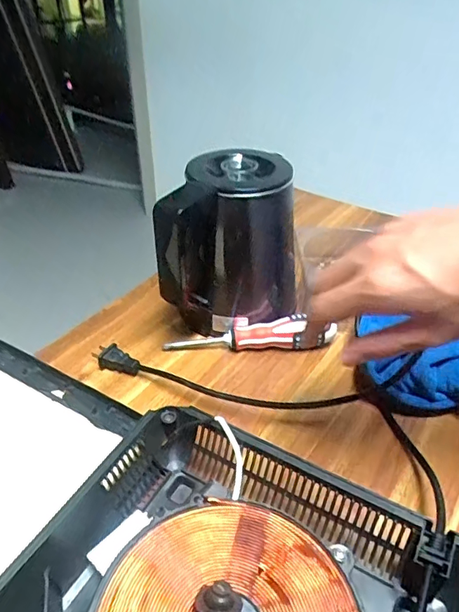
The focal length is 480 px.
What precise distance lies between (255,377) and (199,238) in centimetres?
15.7

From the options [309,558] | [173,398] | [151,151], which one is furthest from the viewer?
[151,151]

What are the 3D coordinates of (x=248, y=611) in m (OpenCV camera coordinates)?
(0.011, 0.180, 0.280)

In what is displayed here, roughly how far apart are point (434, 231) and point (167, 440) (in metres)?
0.260

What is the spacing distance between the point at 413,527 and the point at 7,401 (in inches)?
15.08

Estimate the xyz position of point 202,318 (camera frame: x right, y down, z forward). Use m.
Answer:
(-0.030, 0.015, 0.536)

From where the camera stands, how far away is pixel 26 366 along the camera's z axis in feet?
1.635

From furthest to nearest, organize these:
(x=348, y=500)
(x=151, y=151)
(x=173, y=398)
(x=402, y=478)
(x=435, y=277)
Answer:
(x=151, y=151), (x=173, y=398), (x=402, y=478), (x=348, y=500), (x=435, y=277)

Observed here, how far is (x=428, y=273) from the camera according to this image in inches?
10.69

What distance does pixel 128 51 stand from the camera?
2279mm

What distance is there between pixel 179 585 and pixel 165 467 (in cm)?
10.9

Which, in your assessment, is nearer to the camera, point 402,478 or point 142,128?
point 402,478

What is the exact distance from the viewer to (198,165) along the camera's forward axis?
20.12 inches

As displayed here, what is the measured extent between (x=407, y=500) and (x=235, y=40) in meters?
0.891

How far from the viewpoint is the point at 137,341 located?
0.542m

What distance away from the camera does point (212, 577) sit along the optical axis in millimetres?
292

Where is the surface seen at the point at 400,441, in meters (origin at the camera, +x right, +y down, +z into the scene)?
(0.154, 0.121, 0.429)

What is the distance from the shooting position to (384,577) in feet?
1.075

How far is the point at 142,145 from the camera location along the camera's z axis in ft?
8.358

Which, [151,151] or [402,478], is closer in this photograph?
[402,478]

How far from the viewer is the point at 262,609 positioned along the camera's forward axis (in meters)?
0.282

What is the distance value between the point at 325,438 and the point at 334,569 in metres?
0.139

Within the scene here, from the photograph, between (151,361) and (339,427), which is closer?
(339,427)
